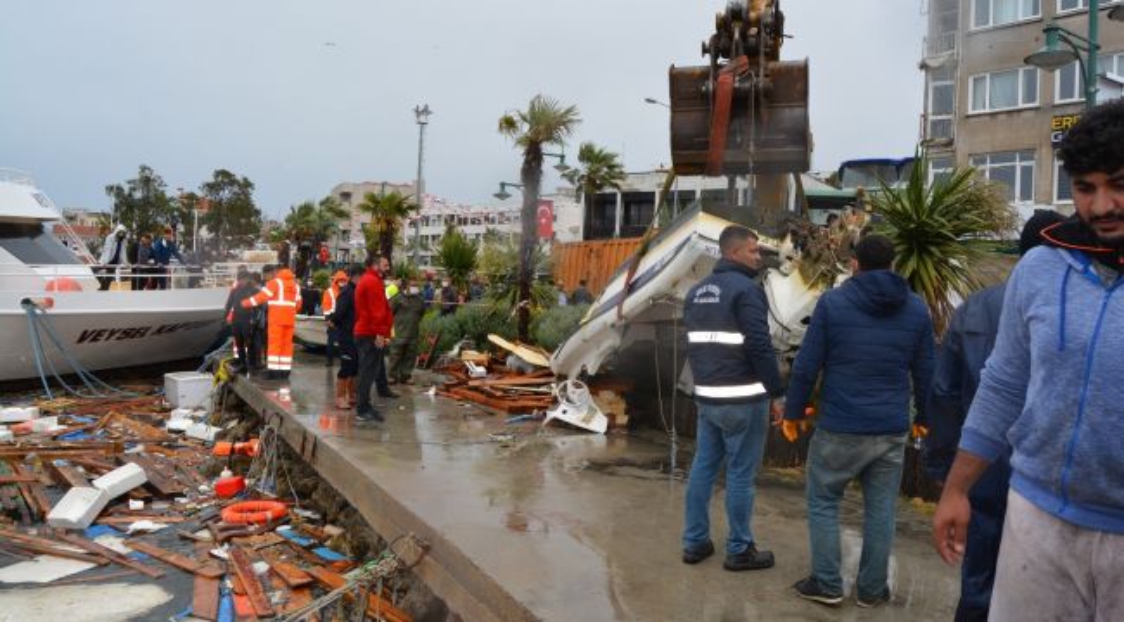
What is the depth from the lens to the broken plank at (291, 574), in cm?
626.0
